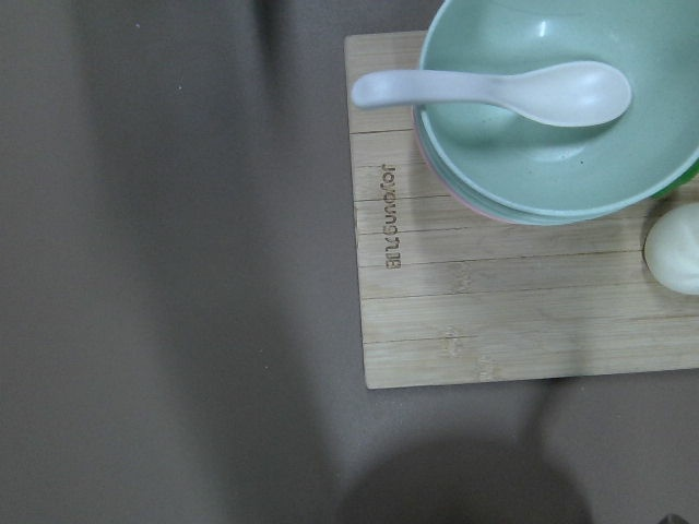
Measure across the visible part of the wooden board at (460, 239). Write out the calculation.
Physical size ≈ 19.8 cm
Edges: (357, 246), (648, 229)
Size in pixels = √((648 − 357)² + (246 − 229)²) = 291 px
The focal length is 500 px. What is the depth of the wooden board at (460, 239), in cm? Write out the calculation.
Depth = focal length × physical size ÷ size in pixels = 500 × 19.8 ÷ 291 = 34.0 cm
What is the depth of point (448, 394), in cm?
36.7
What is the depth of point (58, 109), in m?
0.351
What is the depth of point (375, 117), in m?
0.338
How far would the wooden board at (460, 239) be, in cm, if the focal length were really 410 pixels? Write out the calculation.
Depth = focal length × physical size ÷ size in pixels = 410 × 19.8 ÷ 291 = 27.9 cm
